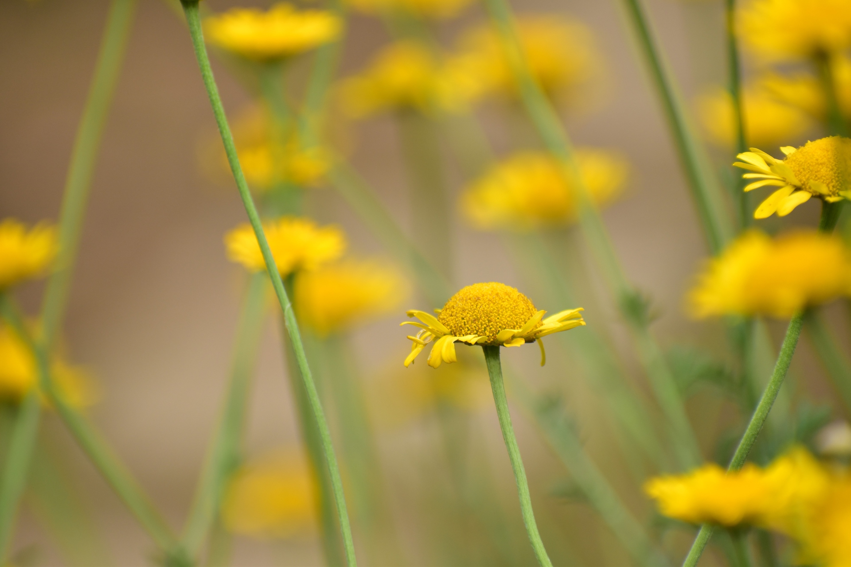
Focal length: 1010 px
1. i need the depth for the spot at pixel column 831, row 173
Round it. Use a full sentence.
The spot at pixel column 831, row 173 lies at roughly 16 cm from the camera.
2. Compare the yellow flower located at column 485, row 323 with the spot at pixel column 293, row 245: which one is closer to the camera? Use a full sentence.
Comparing the yellow flower located at column 485, row 323 and the spot at pixel column 293, row 245, the smaller distance from the camera belongs to the yellow flower located at column 485, row 323.
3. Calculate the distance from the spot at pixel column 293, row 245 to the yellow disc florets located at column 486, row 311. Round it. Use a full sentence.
The spot at pixel column 293, row 245 and the yellow disc florets located at column 486, row 311 sit about 7 cm from each other.
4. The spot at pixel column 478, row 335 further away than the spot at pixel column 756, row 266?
no
